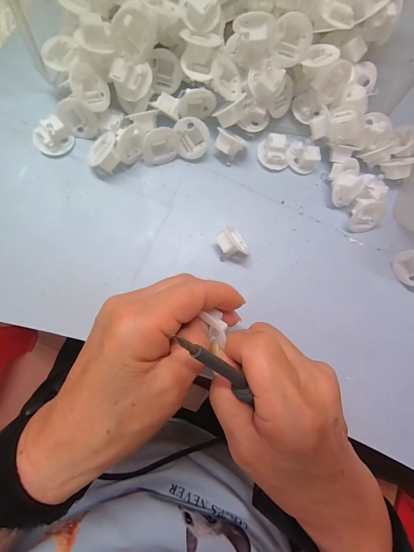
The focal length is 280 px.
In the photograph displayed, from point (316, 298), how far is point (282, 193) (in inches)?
4.03

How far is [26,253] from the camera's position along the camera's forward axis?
23.5 cm

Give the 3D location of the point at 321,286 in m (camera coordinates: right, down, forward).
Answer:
(0.104, 0.010, 0.255)

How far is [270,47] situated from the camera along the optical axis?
0.226 metres

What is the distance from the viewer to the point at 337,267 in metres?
0.261

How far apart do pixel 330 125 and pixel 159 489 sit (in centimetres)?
36.4

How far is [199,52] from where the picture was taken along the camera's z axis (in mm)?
227

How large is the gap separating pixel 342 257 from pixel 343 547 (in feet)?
0.672

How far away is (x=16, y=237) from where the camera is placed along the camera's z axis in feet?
0.770

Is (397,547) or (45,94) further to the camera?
(45,94)

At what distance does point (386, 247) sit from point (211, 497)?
0.959 ft

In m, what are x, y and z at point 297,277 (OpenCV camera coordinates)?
(0.082, 0.001, 0.255)

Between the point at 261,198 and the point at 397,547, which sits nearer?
the point at 397,547

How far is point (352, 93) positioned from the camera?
0.251 metres

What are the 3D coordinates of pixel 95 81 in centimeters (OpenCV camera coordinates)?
(-8.9, -15.6, 22.6)

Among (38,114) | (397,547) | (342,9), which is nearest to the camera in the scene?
(397,547)

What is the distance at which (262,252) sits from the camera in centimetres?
25.5

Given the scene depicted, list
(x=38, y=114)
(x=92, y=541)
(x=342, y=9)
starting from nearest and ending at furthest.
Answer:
(x=92, y=541)
(x=342, y=9)
(x=38, y=114)

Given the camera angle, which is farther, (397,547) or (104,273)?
(104,273)

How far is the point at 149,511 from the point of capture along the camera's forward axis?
222mm

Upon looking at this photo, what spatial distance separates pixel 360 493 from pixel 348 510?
0.054 ft

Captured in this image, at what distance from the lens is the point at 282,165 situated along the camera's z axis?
267 mm

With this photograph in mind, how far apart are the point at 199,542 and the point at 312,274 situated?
23.3 cm
